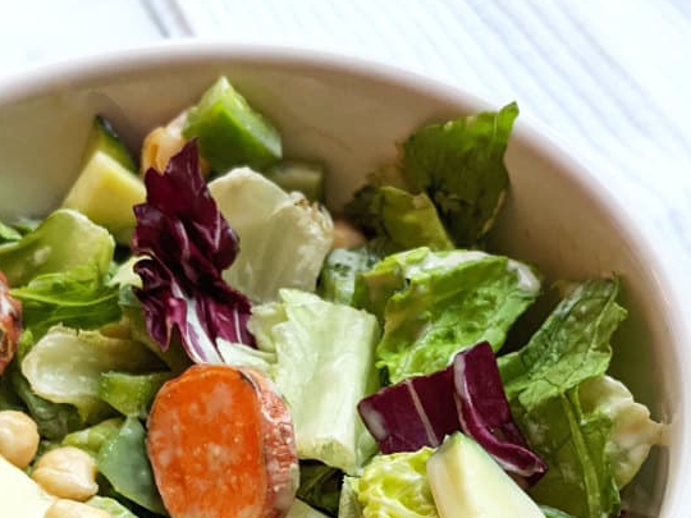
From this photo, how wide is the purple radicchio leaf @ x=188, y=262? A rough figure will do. 0.02 meters.
